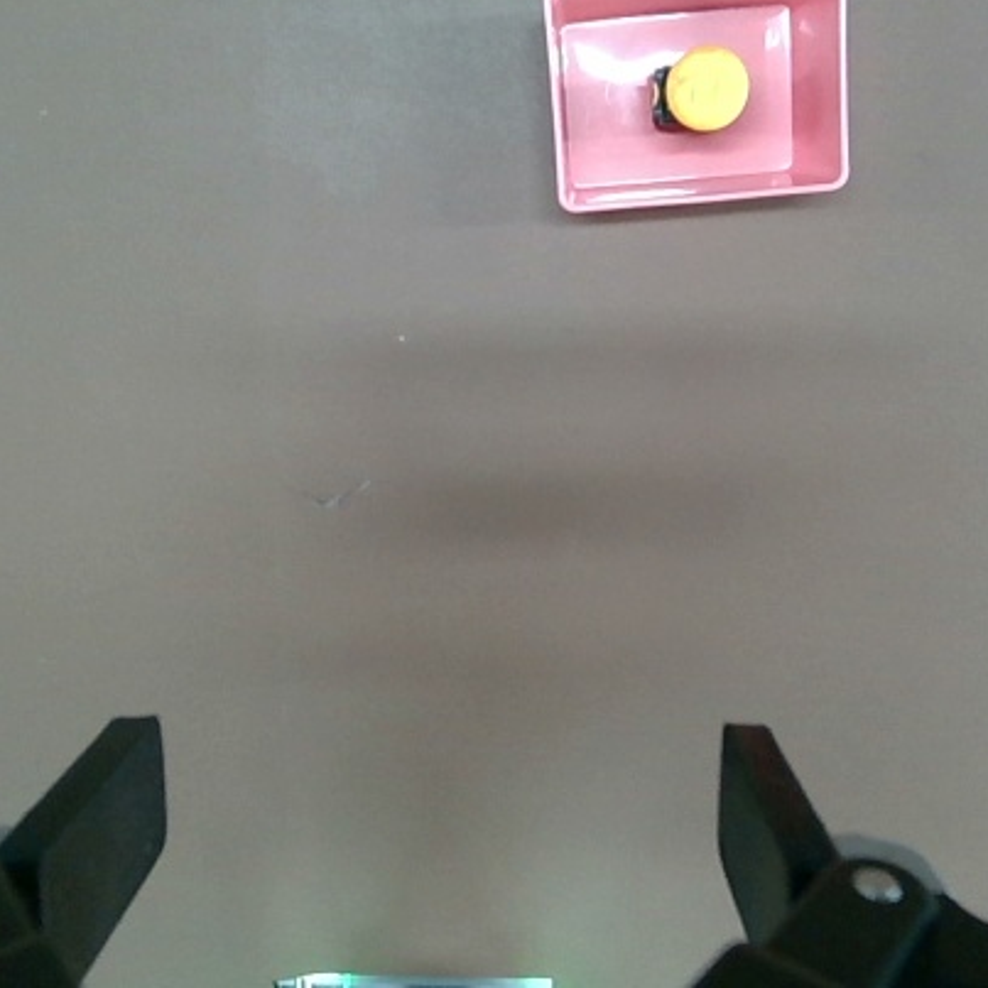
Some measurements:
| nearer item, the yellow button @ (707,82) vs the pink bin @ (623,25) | The yellow button. |
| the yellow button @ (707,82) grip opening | 4.0 cm. |
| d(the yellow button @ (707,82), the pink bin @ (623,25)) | 9.3 cm. |
